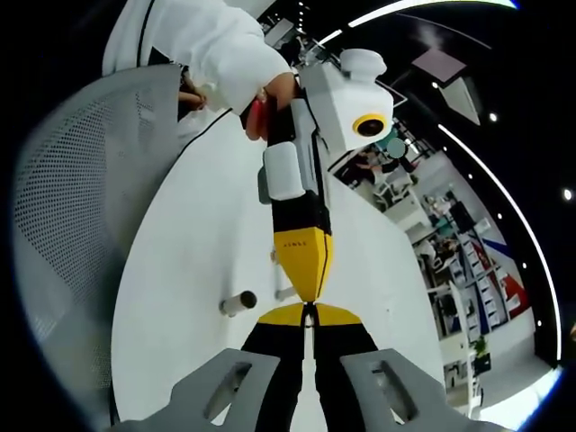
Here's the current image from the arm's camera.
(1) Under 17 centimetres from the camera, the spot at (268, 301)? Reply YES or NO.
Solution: NO
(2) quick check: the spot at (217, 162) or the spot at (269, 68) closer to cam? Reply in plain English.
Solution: Comparing how far the spot at (217, 162) and the spot at (269, 68) are from the camera, the nearer is the spot at (269, 68).
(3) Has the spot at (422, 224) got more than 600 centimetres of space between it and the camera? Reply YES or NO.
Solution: NO
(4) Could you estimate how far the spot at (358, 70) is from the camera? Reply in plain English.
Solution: The spot at (358, 70) lies at roughly 10.8 centimetres from the camera.
